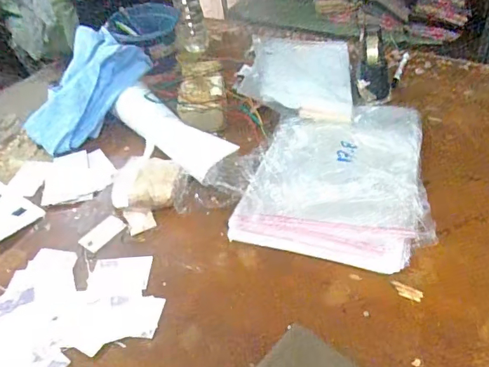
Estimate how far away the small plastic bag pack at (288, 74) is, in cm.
110.7
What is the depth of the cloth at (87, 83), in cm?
108.0
